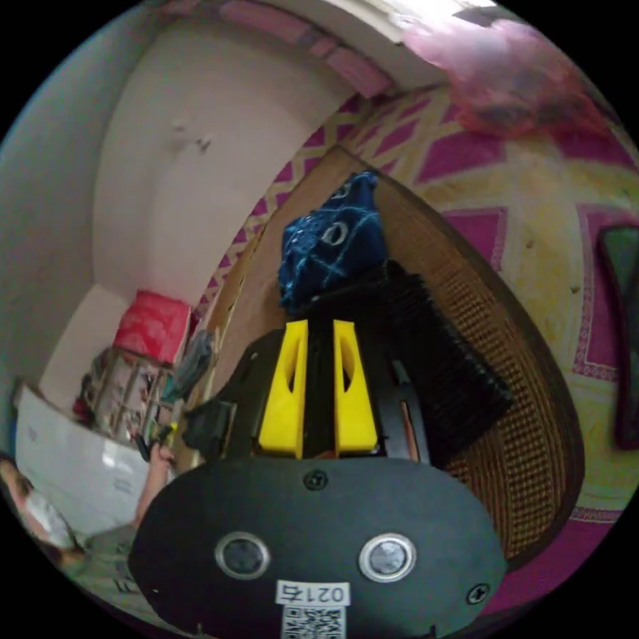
1. What's the depth to the point at column 296, row 140? In meters, please.
1.41 m
2. So how far away from us is the point at column 244, row 147 in this picture? In meters, please.
1.42 m
3. Depth to the point at column 471, row 334, please. In meters, please.
0.18 m
4. Answer this for the image: the point at column 209, row 170 closer to the camera than the point at column 265, row 245?
no
5. Is the point at column 215, row 260 out past 5 m from the camera?
no
6. I'd like the distance from the camera to the point at column 152, row 386. In meters, please.
2.45 m
